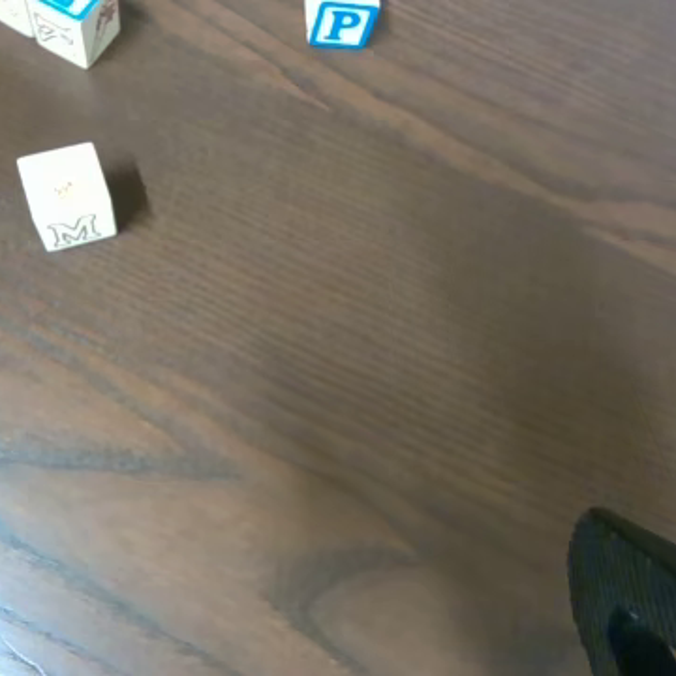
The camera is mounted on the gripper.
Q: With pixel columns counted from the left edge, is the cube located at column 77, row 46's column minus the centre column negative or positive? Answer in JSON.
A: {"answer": "negative"}
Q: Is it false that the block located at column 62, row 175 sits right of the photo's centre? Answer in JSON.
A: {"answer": "yes"}
